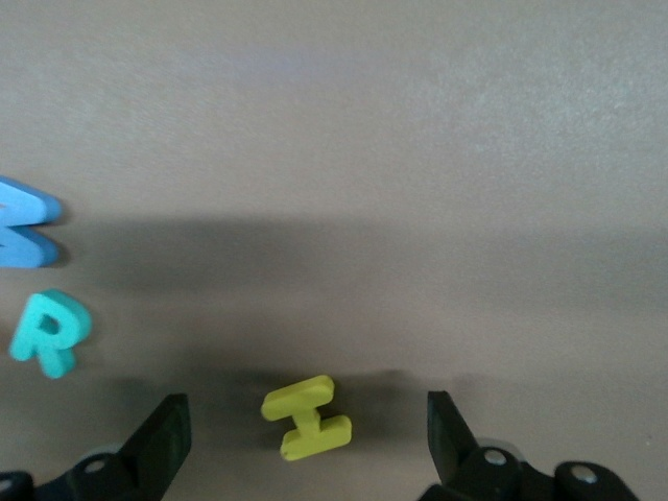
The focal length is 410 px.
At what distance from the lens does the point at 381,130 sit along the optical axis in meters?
0.15

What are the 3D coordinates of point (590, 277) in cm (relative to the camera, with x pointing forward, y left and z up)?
(15.5, -9.8, -1.0)

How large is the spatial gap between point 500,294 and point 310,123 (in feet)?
0.33

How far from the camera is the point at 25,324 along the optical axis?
0.17 m

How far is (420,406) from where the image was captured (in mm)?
171

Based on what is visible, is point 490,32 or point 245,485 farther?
point 245,485

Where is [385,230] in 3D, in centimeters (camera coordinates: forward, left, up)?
(15.9, -1.9, 0.9)

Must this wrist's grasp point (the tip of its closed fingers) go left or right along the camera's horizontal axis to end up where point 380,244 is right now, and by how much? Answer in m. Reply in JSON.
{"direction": "right", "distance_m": 0.028}

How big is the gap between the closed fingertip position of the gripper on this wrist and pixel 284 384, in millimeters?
16

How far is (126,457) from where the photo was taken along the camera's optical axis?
11.2 centimetres

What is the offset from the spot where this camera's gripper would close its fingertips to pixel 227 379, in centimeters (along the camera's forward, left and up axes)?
(1.3, 3.7, 0.4)

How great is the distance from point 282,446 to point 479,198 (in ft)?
0.42

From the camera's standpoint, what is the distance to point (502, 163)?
0.494ft

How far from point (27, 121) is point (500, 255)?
0.20 meters

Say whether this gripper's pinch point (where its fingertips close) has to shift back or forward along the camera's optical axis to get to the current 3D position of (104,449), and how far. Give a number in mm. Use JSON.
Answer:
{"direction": "forward", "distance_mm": 23}

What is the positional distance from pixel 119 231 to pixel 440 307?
13.7cm

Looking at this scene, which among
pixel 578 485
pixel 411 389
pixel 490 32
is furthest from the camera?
pixel 411 389

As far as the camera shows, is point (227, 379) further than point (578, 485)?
Yes

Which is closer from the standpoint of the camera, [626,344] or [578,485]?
[578,485]

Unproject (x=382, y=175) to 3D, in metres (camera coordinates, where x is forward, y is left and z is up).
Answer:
(0.155, -0.018, 0.029)

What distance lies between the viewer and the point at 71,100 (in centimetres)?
16.1

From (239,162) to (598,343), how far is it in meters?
0.16

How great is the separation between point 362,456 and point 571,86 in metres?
0.17

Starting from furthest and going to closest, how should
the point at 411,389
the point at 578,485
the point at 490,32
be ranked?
the point at 411,389 > the point at 490,32 > the point at 578,485

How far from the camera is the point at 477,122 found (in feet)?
0.49

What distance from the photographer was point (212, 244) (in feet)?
0.54

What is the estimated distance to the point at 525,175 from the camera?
0.15 metres
